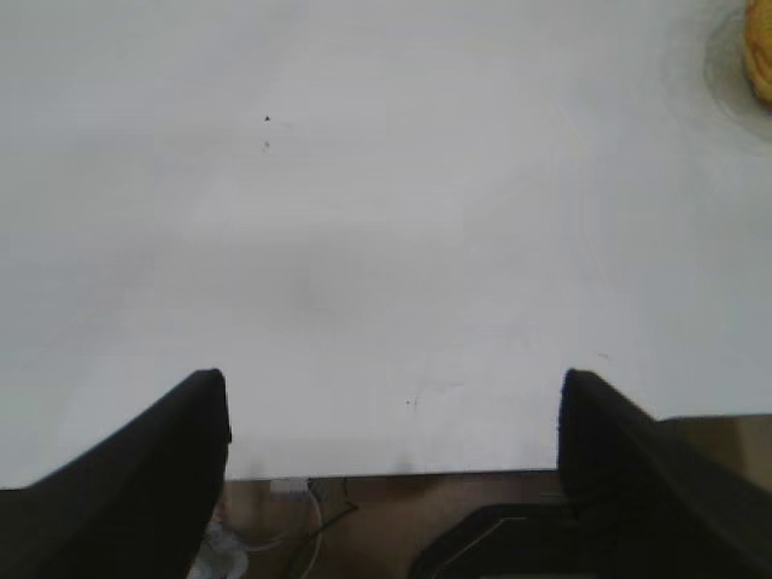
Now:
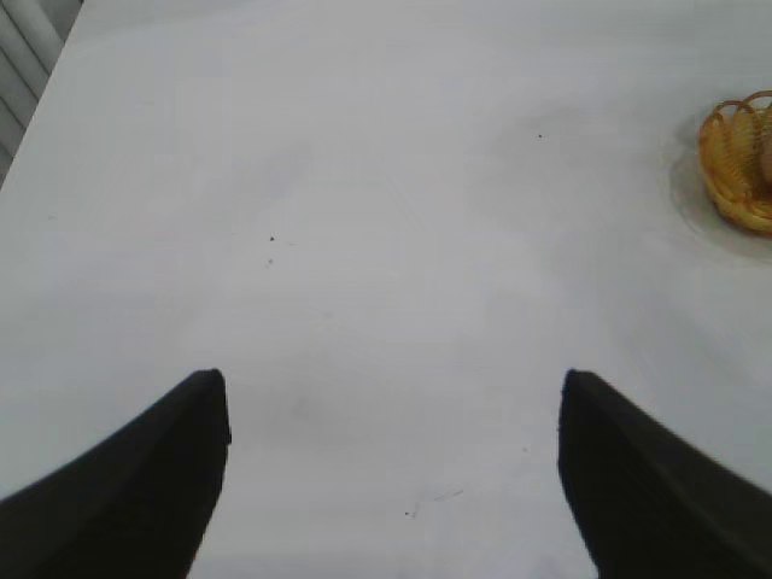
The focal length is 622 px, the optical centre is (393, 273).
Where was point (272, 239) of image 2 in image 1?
[265, 119]
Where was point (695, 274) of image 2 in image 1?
[719, 162]
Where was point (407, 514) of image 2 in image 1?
[407, 402]
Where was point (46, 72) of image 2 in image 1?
out of view
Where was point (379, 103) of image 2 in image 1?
out of view
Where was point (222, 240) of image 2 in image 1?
[216, 116]
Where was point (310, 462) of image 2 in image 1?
[313, 351]
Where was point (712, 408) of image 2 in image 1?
[718, 305]
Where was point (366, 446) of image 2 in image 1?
[368, 337]
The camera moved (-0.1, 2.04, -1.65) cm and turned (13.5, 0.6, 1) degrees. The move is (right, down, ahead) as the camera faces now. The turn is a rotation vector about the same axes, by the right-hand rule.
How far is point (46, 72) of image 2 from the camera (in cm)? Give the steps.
In image 1: out of view, so can't triangulate
Estimated depth: about 62.4 cm
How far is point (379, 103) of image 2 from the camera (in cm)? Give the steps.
In image 1: out of view, so can't triangulate
Estimated depth: about 50.8 cm
